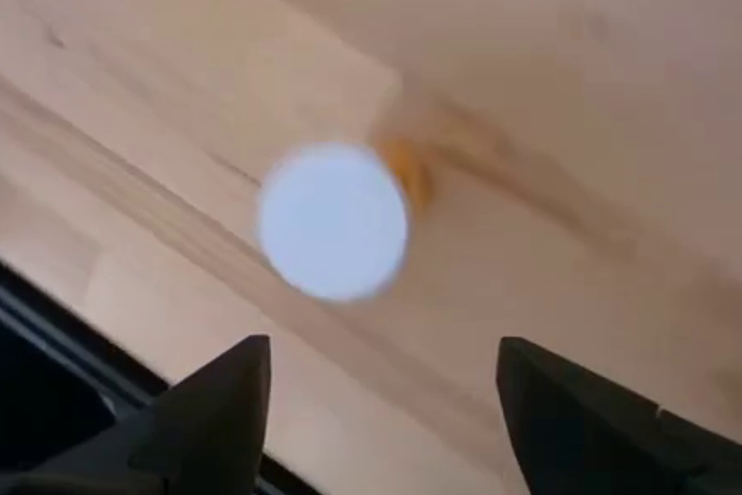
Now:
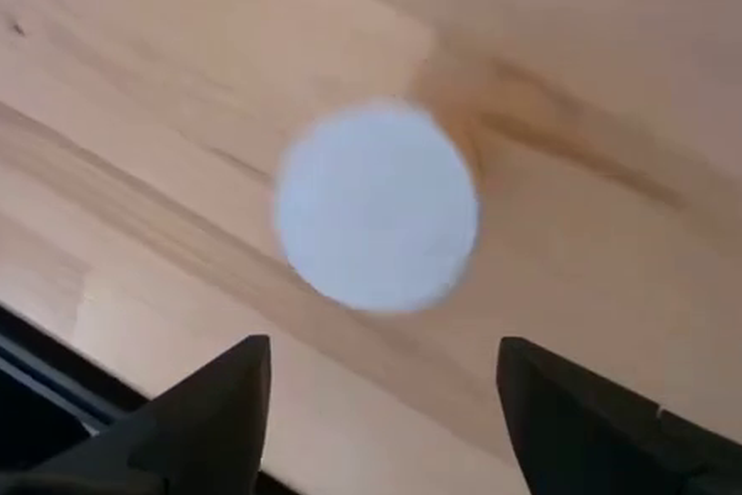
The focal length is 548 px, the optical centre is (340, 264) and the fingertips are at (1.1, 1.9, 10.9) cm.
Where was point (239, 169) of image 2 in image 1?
[232, 173]
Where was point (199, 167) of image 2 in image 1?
[200, 169]
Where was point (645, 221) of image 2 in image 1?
[557, 244]
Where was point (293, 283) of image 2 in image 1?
[271, 272]
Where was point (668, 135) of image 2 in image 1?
[579, 177]
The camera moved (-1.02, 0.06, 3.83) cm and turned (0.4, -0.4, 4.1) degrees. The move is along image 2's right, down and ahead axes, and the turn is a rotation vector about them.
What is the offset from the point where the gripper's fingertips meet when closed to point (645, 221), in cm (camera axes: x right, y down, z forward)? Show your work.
Match in image 1: (557, 244)
Lens distortion: small
Without the rotation = (557, 244) rotated by (-0.4, 0.4, -4.1) degrees = (560, 232)
Parallax in x = 560 − 645 = -85 px
Pixels from centre = 560 − 340 = 220 px
Depth = (focal length × move right − pixels from centre × move ahead) ÷ parallax = (548 × (-1.02) − 220 × 3.83) ÷ (-85) = (-558.96 − 842.6) ÷ (-85) = -1401.56 ÷ (-85) = 16.5 cm
Right of the camera = (x − centre x) × depth ÷ focal length = (645 − 340) × 16.5 ÷ 548 = 9.2 cm
Down from the camera = (y − centre y) × depth ÷ focal length = (221 − 264) × 16.5 ÷ 548 = -1.3 cm
From the fingertips = (right, down, depth) − fingertips = (9.2, -1.3, 16.5) − (1.1, 1.9, 10.9) = (8.1, -3.2, 5.6) cm
Is that point where the fingertips would close? no
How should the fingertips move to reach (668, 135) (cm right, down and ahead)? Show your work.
Match in image 1: (579, 177)
Lens distortion: small
Without the rotation = (579, 177) rotated by (-0.4, 0.4, -4.1) degrees = (577, 164)
Parallax in x = 577 − 668 = -91 px
Pixels from centre = 577 − 340 = 237 px
Depth = (focal length × move right − pixels from centre × move ahead) ÷ parallax = (548 × (-1.02) − 237 × 3.83) ÷ (-91) = (-558.96 − 907.71) ÷ (-91) = -1466.67 ÷ (-91) = 16.1 cm
Right of the camera = (x − centre x) × depth ÷ focal length = (668 − 340) × 16.1 ÷ 548 = 9.6 cm
Down from the camera = (y − centre y) × depth ÷ focal length = (135 − 264) × 16.1 ÷ 548 = -3.8 cm
From the fingertips = (right, down, depth) − fingertips = (9.6, -3.8, 16.1) − (1.1, 1.9, 10.9) = (8.5, -5.7, 5.2) cm
Is that point where the fingertips would close? no
